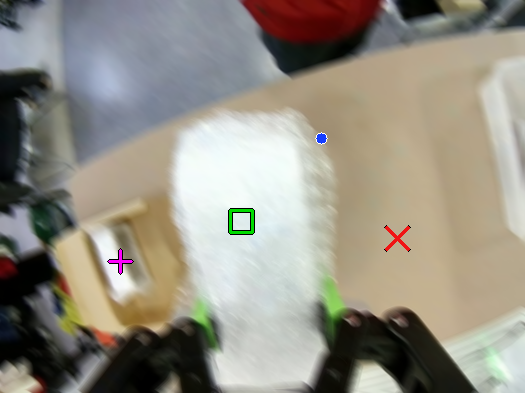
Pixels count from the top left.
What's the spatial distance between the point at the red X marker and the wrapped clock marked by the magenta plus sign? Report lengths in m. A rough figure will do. ~0.52 metres
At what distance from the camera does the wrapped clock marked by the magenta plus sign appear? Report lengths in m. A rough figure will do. ~0.53 metres
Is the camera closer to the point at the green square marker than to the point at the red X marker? Yes
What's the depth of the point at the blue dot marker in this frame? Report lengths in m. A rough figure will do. ~0.50 metres
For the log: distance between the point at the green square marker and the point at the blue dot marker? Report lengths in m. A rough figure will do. ~0.43 metres
